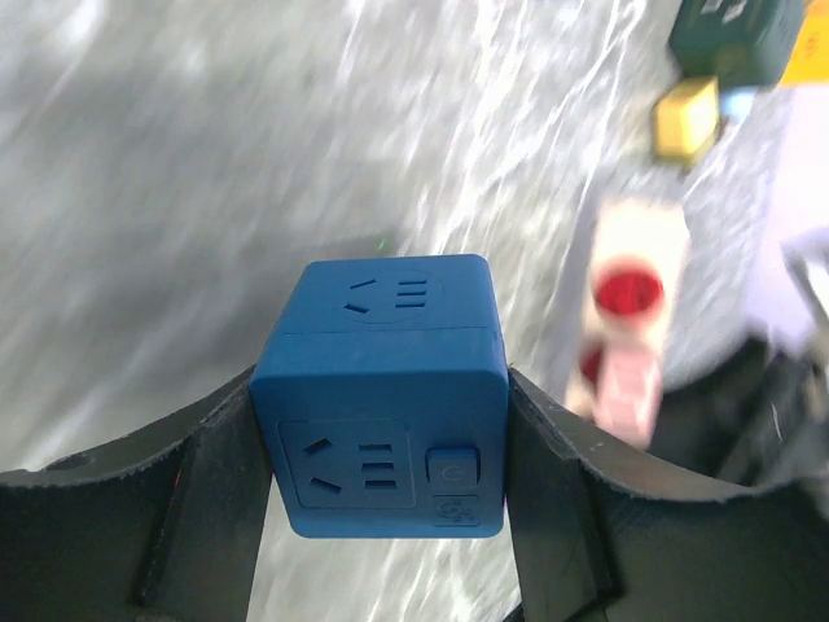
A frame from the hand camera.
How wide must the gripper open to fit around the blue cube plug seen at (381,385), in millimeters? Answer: Approx. 57 millimeters.
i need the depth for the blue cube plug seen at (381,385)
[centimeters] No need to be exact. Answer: Approx. 11 centimeters.
